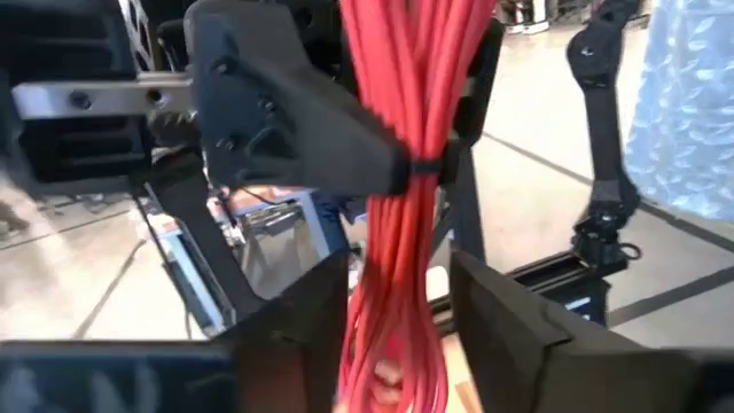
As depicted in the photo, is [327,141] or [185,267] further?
[185,267]

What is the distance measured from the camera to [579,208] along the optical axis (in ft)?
7.665

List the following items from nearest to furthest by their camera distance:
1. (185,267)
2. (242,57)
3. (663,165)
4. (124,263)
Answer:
(242,57) → (185,267) → (663,165) → (124,263)

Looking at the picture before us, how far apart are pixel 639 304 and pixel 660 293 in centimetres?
12.2

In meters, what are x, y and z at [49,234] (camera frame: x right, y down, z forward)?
(-3.908, 0.306, 4.492)

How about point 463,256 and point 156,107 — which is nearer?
point 463,256

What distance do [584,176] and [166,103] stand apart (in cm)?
298.9

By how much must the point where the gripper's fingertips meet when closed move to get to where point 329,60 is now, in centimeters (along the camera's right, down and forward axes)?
(-2.7, -8.1, 4.4)

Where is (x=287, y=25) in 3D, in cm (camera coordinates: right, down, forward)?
(-2.6, -5.9, 11.8)

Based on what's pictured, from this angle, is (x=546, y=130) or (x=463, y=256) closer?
(x=463, y=256)

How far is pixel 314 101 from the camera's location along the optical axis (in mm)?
101

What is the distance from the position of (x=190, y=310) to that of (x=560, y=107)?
3.868m

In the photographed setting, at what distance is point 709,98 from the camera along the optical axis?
5.693 feet

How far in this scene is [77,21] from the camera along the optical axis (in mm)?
112

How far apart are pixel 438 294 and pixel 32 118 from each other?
684 mm

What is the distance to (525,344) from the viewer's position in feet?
0.217

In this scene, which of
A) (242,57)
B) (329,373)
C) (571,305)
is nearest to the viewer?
(329,373)

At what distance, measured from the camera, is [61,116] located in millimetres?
116

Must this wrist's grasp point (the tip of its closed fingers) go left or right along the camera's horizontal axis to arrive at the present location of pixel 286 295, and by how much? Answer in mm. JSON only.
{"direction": "left", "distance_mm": 27}

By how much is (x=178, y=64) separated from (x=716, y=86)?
230.6 cm

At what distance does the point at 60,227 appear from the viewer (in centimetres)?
459.4

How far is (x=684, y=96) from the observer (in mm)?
1820

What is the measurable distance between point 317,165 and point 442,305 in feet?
2.036

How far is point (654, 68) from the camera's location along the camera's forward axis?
74.01 inches

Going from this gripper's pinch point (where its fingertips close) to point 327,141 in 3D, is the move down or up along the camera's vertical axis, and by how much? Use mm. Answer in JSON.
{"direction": "up", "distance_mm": 38}

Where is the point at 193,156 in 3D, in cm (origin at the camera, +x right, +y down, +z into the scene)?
(-22.2, -6.7, 46.6)

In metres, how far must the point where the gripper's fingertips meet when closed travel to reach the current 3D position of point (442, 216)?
0.447
